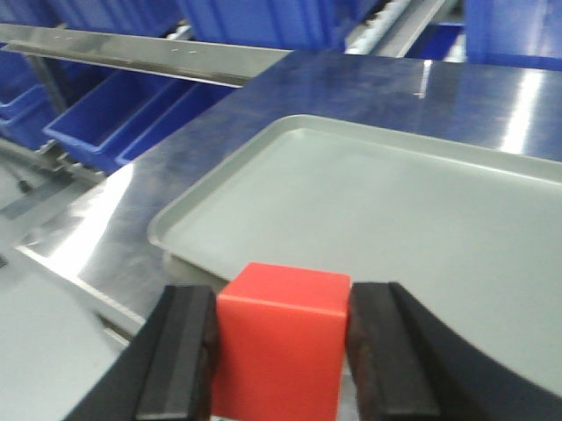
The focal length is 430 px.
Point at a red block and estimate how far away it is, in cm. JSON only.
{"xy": [282, 315], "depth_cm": 10.3}
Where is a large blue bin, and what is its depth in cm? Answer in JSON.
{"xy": [282, 24], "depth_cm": 67.1}
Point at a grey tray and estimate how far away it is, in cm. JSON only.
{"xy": [457, 221], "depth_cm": 35.3}
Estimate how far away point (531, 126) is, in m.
0.433
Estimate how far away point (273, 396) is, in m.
0.107
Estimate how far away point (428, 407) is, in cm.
8.0
